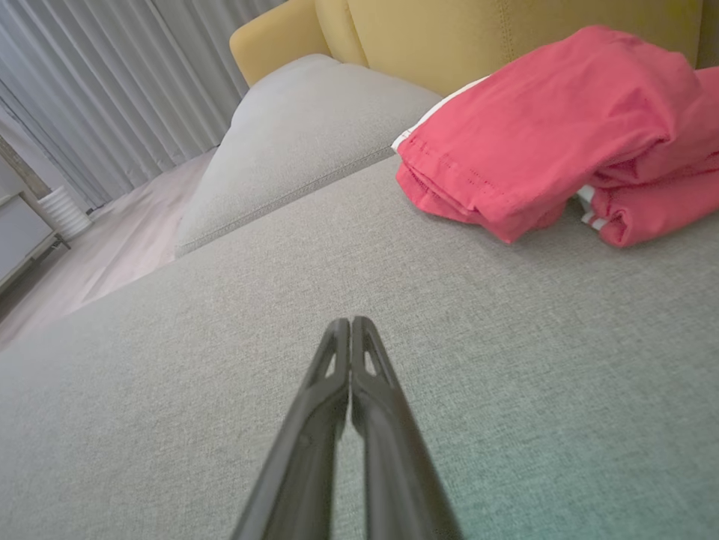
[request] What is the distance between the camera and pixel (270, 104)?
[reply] It's roughly 119.4 cm from the lens.
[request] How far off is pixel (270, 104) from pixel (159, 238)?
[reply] About 112.7 cm apart.
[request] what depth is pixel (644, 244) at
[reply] 18.6 cm, roughly.
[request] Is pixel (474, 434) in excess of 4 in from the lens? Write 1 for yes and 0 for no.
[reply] 1
